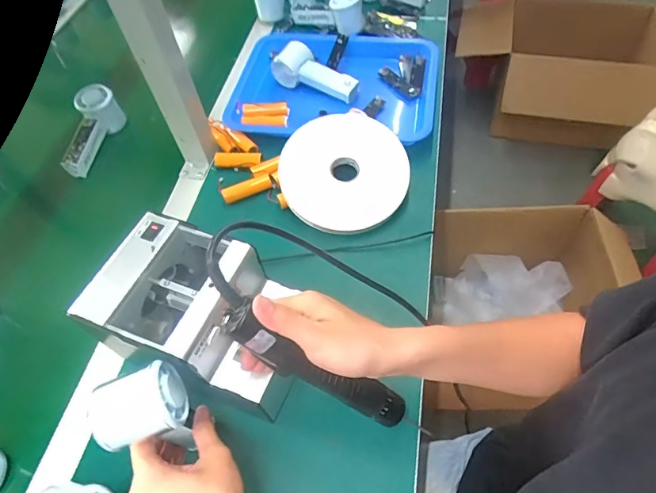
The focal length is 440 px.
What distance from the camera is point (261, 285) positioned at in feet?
1.57

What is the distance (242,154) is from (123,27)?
0.22 metres

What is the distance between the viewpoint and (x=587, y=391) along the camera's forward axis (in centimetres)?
34.0

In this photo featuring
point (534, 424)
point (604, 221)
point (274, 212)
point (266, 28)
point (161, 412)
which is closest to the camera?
point (161, 412)

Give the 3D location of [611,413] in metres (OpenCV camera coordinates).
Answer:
(0.189, 0.111, 0.278)

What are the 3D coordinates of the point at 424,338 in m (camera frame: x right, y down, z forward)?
(0.084, 0.081, 0.377)

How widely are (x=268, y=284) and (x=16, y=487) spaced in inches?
14.53

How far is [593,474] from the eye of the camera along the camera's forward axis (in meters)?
0.28

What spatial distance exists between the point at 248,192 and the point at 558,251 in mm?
897

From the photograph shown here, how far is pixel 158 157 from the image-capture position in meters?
0.84

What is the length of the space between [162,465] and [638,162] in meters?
1.17

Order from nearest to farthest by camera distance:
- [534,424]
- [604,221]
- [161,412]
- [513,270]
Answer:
1. [161,412]
2. [534,424]
3. [604,221]
4. [513,270]

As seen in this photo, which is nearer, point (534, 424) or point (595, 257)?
point (534, 424)

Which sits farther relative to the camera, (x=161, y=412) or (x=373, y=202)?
(x=373, y=202)

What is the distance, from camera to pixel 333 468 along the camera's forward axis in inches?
17.39

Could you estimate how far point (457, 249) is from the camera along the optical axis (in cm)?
122.0

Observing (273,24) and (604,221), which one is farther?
(604,221)

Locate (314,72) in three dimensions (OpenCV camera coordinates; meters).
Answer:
(-0.020, -0.290, 0.744)

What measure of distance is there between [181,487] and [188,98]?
0.48m

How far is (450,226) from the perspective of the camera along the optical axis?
115.6cm

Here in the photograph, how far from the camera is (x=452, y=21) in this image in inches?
75.36

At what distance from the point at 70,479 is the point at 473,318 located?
104.2 centimetres

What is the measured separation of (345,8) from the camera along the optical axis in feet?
2.66
